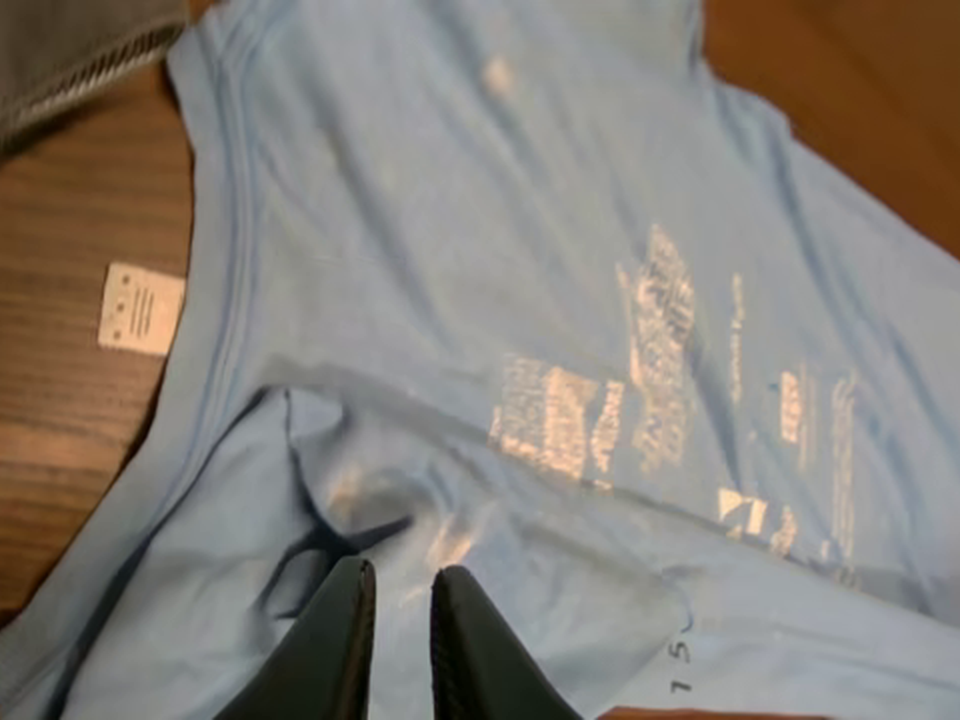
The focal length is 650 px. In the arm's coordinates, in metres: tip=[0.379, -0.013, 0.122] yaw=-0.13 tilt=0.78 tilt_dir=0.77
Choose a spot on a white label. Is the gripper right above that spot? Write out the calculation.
White label: pixel (141, 291)
Spot straight below the gripper: (187, 508)
Gap right in the picture ~ -0.018 m
Gap up in the picture ~ 0.068 m
Picture right, in the arm's axes = (cos(yaw), sin(yaw)) = (cos(-0.13), sin(-0.13)) = (0.992, -0.130)
Picture up, in the arm's axes = (-sin(yaw), cos(yaw)) = (0.130, 0.992)
Move = gap right * picture right + gap up * picture up = -0.018 * (0.992, -0.130) + 0.068 * (0.130, 0.992) = (-0.009, 0.070) m
Goal = tip + move = (0.379, -0.013) + (-0.009, 0.070) = (0.370, 0.057) m
Distance to move = sqrt((-0.009)**2 + 0.070**2) = 0.071 m
Lined up (within 0.02 m)? 0.071 >= 0.02, so no
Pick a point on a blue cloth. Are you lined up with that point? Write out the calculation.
Blue cloth: pixel (581, 359)
Spot straight below the gripper: (187, 508)
Gap right in the picture ~ 0.177 m
Gap up in the picture ~ 0.061 m
Picture right, in the arm's axes = (cos(yaw), sin(yaw)) = (cos(-0.13), sin(-0.13)) = (0.992, -0.130)
Picture up, in the arm's axes = (-sin(yaw), cos(yaw)) = (0.130, 0.992)
Move = gap right * picture right + gap up * picture up = 0.177 * (0.992, -0.130) + 0.061 * (0.130, 0.992) = (0.184, 0.038) m
Goal = tip + move = (0.379, -0.013) + (0.184, 0.038) = (0.563, 0.025) m
Distance to move = sqrt(0.184**2 + 0.038**2) = 0.188 m
Lined up (within 0.02 m)? 0.188 >= 0.02, so no
